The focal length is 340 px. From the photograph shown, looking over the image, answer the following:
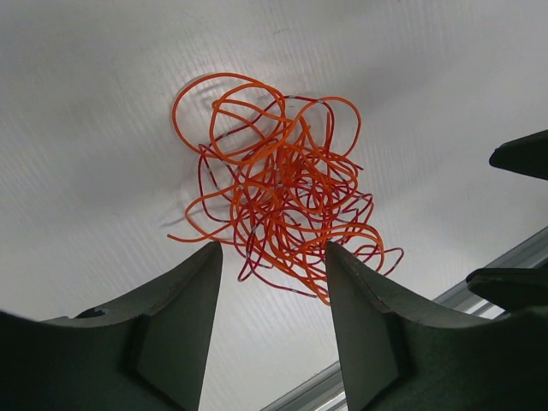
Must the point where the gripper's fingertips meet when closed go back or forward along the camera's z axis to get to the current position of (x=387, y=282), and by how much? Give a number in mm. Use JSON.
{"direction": "back", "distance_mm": 55}

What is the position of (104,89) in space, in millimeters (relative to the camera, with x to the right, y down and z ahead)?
(-83, -65, 177)

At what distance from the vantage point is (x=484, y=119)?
0.262 meters

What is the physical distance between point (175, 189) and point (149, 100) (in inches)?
2.07

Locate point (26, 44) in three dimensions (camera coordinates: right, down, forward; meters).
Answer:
(-0.113, -0.081, 0.162)

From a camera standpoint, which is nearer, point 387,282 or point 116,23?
point 387,282

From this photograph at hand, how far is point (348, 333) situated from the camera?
0.345 ft

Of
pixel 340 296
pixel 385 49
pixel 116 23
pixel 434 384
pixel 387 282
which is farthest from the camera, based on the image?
pixel 385 49

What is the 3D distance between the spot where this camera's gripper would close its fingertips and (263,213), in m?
0.077

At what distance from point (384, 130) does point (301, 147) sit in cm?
6.4

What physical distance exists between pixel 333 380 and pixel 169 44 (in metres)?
0.302

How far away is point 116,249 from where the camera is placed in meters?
0.206

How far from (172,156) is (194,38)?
0.066 meters

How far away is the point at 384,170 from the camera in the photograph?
0.247 m

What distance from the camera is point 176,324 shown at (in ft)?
0.291

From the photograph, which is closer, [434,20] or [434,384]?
[434,384]

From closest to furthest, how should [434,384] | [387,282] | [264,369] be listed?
1. [434,384]
2. [387,282]
3. [264,369]

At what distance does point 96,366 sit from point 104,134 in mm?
159

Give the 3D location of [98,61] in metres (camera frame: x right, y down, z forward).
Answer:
(-0.085, -0.078, 0.172)

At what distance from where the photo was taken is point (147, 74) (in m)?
0.181

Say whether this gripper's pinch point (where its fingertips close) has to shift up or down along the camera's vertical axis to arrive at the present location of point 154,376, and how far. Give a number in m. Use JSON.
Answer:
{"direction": "down", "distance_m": 0.018}

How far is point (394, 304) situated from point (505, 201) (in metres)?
0.303

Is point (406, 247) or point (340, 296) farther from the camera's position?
point (406, 247)

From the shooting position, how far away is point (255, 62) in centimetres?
19.5

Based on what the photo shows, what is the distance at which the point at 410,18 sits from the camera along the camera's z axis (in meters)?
0.213

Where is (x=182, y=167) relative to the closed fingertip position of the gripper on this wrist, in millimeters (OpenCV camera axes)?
(-47, -44, 52)

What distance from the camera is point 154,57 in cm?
17.9
